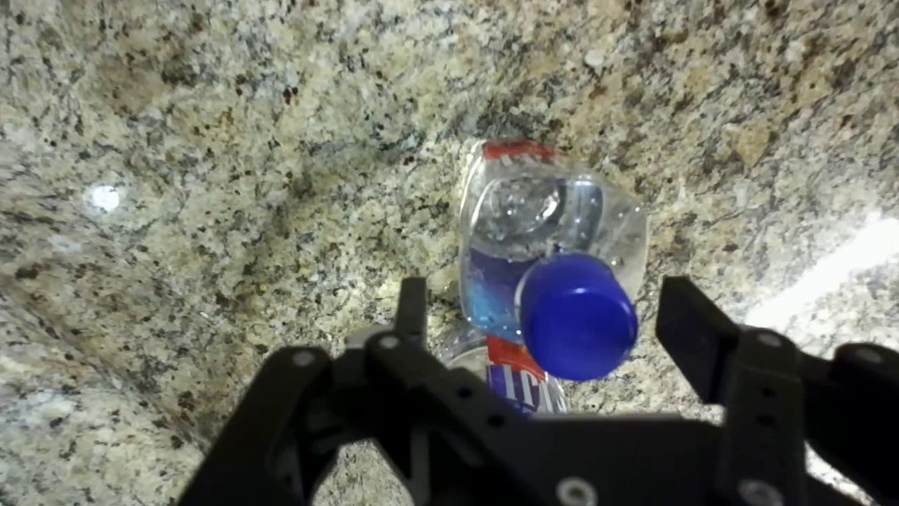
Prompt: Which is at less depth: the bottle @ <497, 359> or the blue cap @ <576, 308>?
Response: blue cap

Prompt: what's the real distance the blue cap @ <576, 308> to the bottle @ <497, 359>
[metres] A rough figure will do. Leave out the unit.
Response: 0.13

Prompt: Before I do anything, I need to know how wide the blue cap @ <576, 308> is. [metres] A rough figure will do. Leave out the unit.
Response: 0.03

